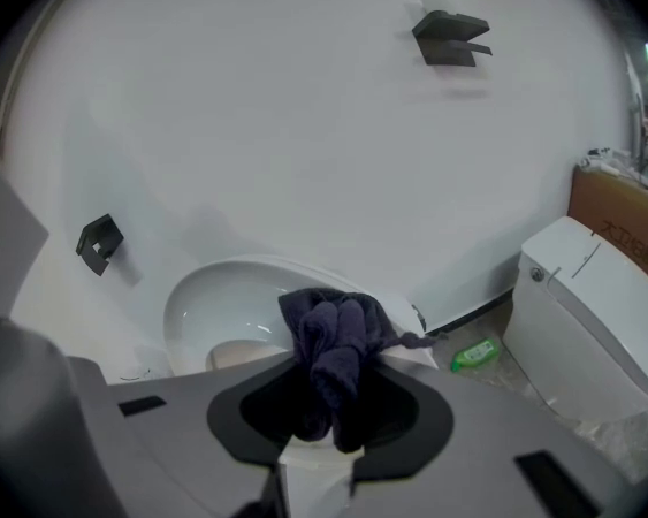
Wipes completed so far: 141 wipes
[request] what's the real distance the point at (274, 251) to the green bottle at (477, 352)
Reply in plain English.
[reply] Between the point at (274, 251) and the green bottle at (477, 352), the distance is 0.905m.
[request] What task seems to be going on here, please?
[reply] Handling a cloth at a basin, perhaps to wipe it.
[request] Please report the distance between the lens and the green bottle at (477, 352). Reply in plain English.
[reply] From the look of it, the green bottle at (477, 352) is 0.541m from the camera.
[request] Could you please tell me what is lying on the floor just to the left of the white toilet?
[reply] It is a green bottle with a label.
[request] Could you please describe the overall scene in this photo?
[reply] The photo looks down into a bathroom-like space with white walls, a white basin and what looks like a white toilet on the right. Grey and black gripper parts fill the lower part of the view, with a dark cloth between them. Dark brackets are fixed to the wall, and a cardboard box sits at the right edge.
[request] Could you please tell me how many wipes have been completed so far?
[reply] So far, 141 wipes have been completed.
